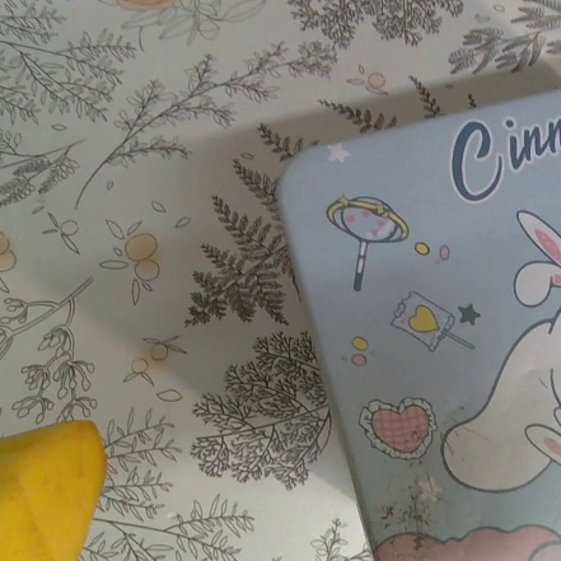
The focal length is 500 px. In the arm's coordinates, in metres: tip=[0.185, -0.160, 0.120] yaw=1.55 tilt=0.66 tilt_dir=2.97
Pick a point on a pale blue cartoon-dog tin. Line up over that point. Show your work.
Pale blue cartoon-dog tin: pixel (520, 266)
Spot straight below the gripper: (334, 421)
Offset right in the picture ~ 0.052 m
Offset up in the picture ~ 0.039 m
Picture right, in the arm's axes = (cos(yaw), sin(yaw)) = (cos(1.55), sin(1.55)) = (0.021, 1.000)
Picture up, in the arm's axes = (-sin(yaw), cos(yaw)) = (-1.000, 0.021)
Move = offset right * picture right + offset up * picture up = 0.052 * (0.021, 1.000) + 0.039 * (-1.000, 0.021) = (-0.038, 0.053) m
Goal = tip + move = (0.185, -0.160) + (-0.038, 0.053) = (0.147, -0.107) m
Distance to move = sqrt((-0.038)**2 + 0.053**2) = 0.065 m
Lined up before moving (within 0.02 m)? 0.065 >= 0.02, so no
